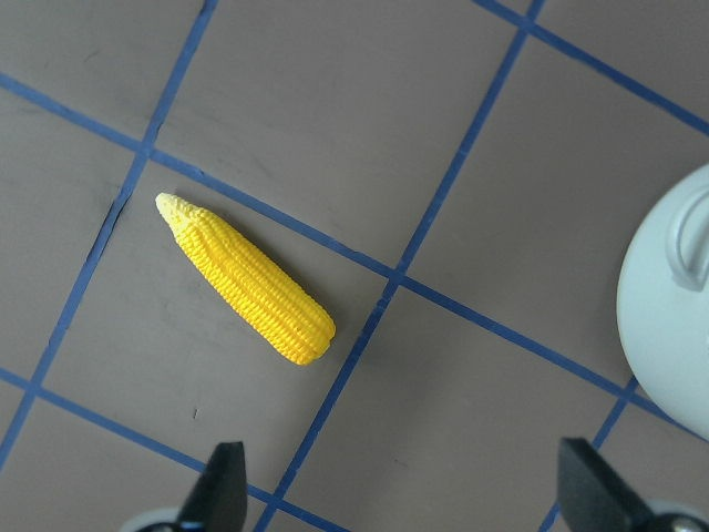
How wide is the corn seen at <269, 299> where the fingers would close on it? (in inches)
2

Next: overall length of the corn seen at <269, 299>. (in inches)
7

